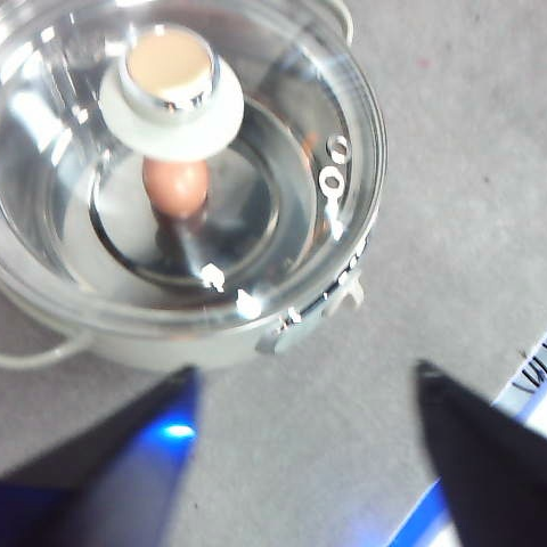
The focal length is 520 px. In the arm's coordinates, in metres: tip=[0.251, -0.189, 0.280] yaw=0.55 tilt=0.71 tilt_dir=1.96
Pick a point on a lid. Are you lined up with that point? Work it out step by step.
Lid: at (276, 137)
Spot straight below the gripper: (256, 431)
Offset right in the picture ~ 0.005 m
Offset up in the picture ~ 0.214 m
Picture right, in the arm's axes = (cos(yaw), sin(yaw)) = (cos(0.55), sin(0.55)) = (0.853, 0.523)
Picture up, in the arm's axes = (-sin(yaw), cos(yaw)) = (-0.523, 0.853)
Move = offset right * picture right + offset up * picture up = 0.005 * (0.853, 0.523) + 0.214 * (-0.523, 0.853) = (-0.108, 0.185) m
Target = tip + move = (0.251, -0.189) + (-0.108, 0.185) = (0.143, -0.004) m
Distance to move = sqrt((-0.108)**2 + 0.185**2) = 0.214 m
Lined up (within 0.02 m)? 0.214 >= 0.02, so no
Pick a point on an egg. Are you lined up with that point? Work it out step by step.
Egg: at (174, 188)
Spot straight below the gripper: (256, 431)
Offset right in the picture ~ -0.061 m
Offset up in the picture ~ 0.144 m
Picture right, in the arm's axes = (cos(yaw), sin(yaw)) = (cos(0.55), sin(0.55)) = (0.853, 0.523)
Picture up, in the arm's axes = (-sin(yaw), cos(yaw)) = (-0.523, 0.853)
Move = offset right * picture right + offset up * picture up = -0.061 * (0.853, 0.523) + 0.144 * (-0.523, 0.853) = (-0.127, 0.091) m
Target = tip + move = (0.251, -0.189) + (-0.127, 0.091) = (0.124, -0.098) m
Distance to move = sqrt((-0.127)**2 + 0.091**2) = 0.156 m
Lined up (within 0.02 m)? 0.156 >= 0.02, so no
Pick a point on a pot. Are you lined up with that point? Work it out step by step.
Pot: at (105, 336)
Spot straight below the gripper: (256, 431)
Offset right in the picture ~ -0.084 m
Offset up in the picture ~ 0.040 m
Picture right, in the arm's axes = (cos(yaw), sin(yaw)) = (cos(0.55), sin(0.55)) = (0.853, 0.523)
Picture up, in the arm's axes = (-sin(yaw), cos(yaw)) = (-0.523, 0.853)
Move = offset right * picture right + offset up * picture up = -0.084 * (0.853, 0.523) + 0.040 * (-0.523, 0.853) = (-0.093, -0.010) m
Target = tip + move = (0.251, -0.189) + (-0.093, -0.010) = (0.158, -0.199) m
Distance to move = sqrt((-0.093)**2 + (-0.010)**2) = 0.094 m
Lined up (within 0.02 m)? 0.094 >= 0.02, so no
